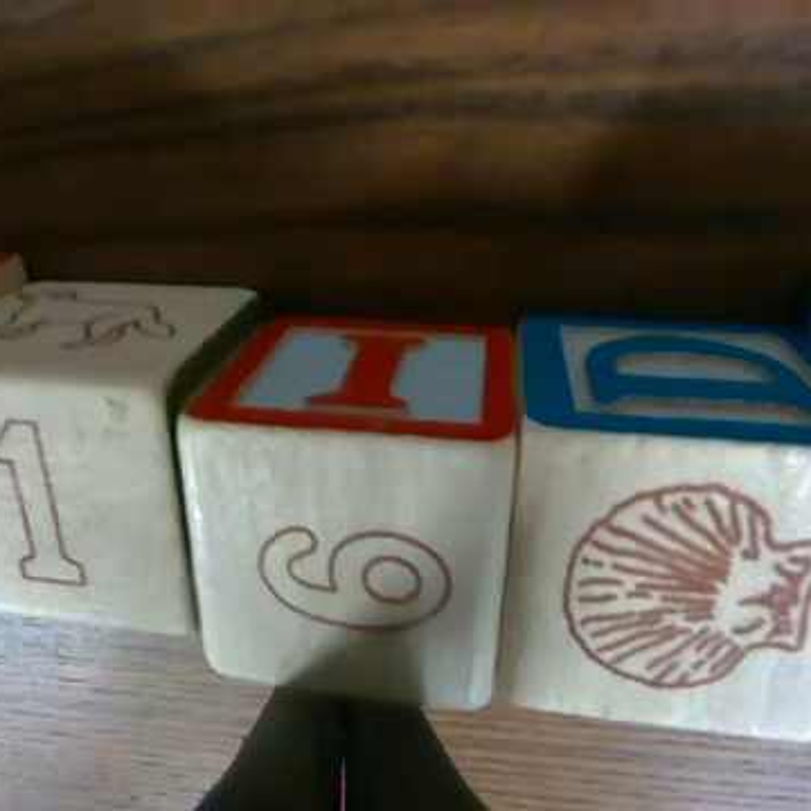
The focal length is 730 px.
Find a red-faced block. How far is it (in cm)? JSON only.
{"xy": [350, 426], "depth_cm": 6.0}
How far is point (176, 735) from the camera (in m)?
0.128
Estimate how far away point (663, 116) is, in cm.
7.4
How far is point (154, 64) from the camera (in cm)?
8.2
